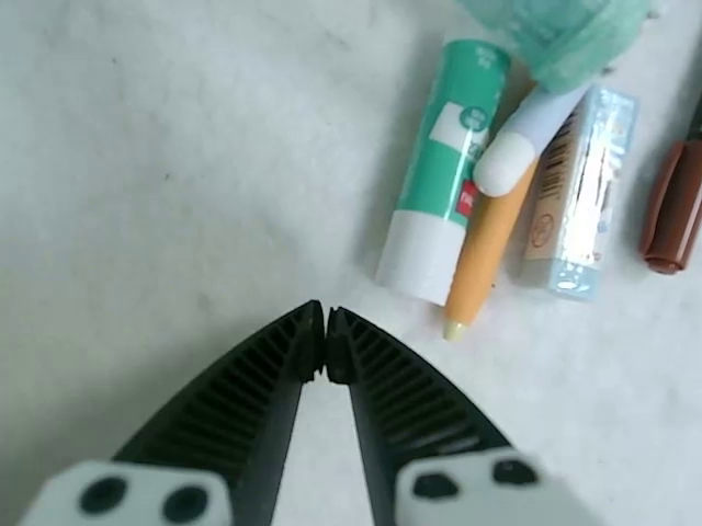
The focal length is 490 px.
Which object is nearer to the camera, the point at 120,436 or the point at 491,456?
the point at 491,456

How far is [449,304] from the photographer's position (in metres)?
0.139

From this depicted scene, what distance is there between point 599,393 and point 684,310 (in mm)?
39

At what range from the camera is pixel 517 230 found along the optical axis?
0.147 metres

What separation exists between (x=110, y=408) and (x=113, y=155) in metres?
0.067

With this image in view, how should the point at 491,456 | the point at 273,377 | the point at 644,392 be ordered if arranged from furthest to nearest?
the point at 644,392 → the point at 273,377 → the point at 491,456

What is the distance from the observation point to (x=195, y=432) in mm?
90

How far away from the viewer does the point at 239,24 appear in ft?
0.459

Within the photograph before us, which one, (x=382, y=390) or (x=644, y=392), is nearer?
(x=382, y=390)

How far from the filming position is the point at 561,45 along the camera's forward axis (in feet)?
0.393

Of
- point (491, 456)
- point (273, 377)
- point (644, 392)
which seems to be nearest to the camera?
point (491, 456)

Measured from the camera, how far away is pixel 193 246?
0.136 m

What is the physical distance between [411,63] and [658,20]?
0.292 ft

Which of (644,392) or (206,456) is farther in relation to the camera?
(644,392)

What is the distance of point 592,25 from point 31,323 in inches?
6.17

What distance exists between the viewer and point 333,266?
14.1 centimetres

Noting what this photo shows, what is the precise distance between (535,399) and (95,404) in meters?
0.121

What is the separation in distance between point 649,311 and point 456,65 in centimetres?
9.6

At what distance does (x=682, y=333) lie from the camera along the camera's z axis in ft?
0.507

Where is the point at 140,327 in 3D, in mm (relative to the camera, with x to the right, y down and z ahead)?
(-60, 17, 133)

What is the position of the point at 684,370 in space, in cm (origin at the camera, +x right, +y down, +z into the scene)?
(9.9, 3.3, 15.3)

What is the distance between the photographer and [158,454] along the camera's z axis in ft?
0.276

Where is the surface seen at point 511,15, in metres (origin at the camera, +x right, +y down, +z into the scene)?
(0.037, -0.063, 0.125)
